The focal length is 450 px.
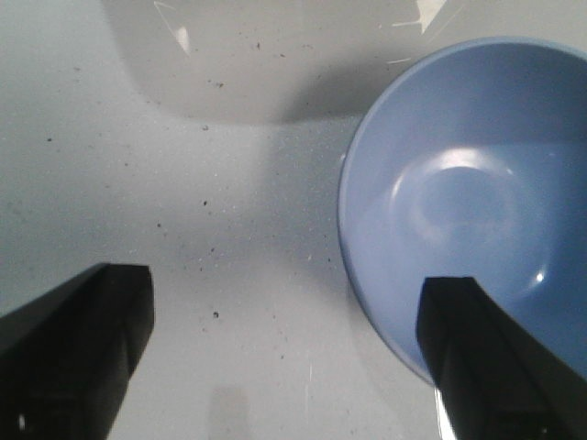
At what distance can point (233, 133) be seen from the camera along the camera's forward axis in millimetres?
223

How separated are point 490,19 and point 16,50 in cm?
24.2

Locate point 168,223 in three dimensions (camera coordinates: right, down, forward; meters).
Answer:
(-0.060, 0.011, 0.216)

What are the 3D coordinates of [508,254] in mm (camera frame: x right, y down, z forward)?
(102, 26, 216)

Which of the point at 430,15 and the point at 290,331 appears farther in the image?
the point at 430,15

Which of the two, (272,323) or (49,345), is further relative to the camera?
(272,323)

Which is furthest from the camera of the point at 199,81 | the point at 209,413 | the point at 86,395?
the point at 199,81

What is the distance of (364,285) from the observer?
0.165 m

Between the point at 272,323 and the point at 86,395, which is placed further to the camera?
the point at 272,323

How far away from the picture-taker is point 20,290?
8.25 inches

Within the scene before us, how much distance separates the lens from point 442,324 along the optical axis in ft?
0.301

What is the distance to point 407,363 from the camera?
15.3 centimetres

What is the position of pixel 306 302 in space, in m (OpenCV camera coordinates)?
(0.006, 0.049, 0.212)

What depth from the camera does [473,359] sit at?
80 millimetres

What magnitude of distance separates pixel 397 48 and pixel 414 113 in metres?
0.053

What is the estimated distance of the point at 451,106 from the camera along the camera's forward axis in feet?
0.669

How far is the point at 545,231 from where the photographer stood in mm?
214

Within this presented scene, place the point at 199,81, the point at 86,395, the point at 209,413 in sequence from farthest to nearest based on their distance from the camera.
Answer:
1. the point at 199,81
2. the point at 209,413
3. the point at 86,395

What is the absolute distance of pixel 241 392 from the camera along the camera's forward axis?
0.676 feet

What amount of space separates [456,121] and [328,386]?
137mm

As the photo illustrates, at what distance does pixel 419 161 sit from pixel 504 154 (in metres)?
0.040

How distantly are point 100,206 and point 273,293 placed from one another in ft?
0.304

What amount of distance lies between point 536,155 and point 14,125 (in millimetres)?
250
